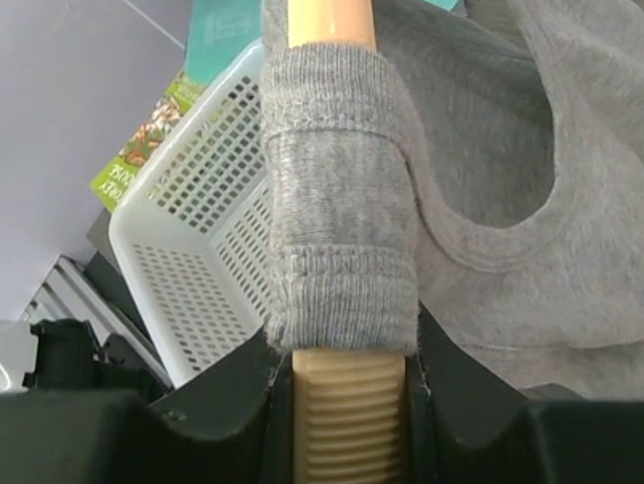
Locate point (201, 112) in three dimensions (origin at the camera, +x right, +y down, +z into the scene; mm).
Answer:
(-121, -130, 640)

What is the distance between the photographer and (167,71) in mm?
888

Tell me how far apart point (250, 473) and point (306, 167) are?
0.047m

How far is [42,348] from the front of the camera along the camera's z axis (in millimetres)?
568

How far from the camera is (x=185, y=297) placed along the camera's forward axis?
602 millimetres

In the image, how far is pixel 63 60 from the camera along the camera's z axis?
80.0cm

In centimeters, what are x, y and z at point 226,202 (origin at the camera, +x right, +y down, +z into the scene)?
(-10.3, -4.3, 69.9)

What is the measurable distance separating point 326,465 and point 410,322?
25mm

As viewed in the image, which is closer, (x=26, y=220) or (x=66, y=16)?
(x=66, y=16)

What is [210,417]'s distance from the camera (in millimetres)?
74

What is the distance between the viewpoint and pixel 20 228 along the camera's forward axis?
854mm

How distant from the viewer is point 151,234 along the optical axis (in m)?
0.665

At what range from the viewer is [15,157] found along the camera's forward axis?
813 millimetres

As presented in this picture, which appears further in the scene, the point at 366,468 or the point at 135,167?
the point at 135,167

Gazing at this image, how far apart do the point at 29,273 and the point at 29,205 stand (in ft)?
0.326

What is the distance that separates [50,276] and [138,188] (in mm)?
327

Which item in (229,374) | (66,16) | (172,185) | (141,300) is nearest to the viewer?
(229,374)

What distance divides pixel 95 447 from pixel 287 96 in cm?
7.2

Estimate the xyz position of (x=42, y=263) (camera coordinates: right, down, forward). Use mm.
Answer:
(-383, 29, 893)

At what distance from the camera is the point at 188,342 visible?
0.541 m

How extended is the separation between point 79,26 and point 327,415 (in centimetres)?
81.8

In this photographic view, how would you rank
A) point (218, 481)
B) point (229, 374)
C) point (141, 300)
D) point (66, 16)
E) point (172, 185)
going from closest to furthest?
1. point (218, 481)
2. point (229, 374)
3. point (141, 300)
4. point (172, 185)
5. point (66, 16)

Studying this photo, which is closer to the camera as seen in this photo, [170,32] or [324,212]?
[324,212]
